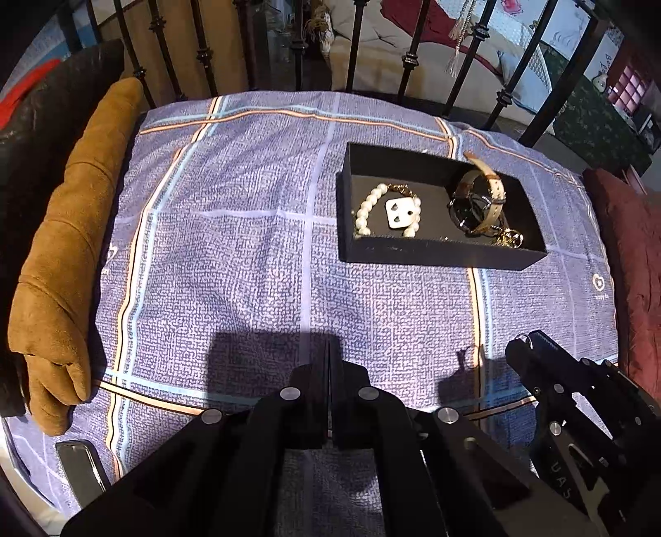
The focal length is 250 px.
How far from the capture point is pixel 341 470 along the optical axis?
0.138 metres

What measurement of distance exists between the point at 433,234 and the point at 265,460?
0.217m

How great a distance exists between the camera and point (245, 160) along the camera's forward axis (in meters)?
0.227

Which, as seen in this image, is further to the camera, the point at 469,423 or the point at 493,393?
the point at 493,393

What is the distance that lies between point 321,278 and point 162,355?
0.457 ft

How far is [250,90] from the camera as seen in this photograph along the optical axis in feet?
1.510

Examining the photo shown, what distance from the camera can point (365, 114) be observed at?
0.891 feet

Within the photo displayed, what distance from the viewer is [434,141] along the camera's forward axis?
10.39 inches

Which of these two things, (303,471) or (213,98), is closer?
(303,471)

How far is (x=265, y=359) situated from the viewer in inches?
6.48

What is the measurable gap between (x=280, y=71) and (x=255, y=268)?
1540mm

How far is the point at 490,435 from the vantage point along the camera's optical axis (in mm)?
153

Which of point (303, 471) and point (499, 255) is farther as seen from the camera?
point (499, 255)

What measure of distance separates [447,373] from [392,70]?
986mm

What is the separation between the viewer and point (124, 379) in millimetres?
143

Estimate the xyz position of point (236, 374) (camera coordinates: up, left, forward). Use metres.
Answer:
(-0.067, 0.065, 0.158)

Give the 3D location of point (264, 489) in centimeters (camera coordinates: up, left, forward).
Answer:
(-4.7, 1.5, 4.1)
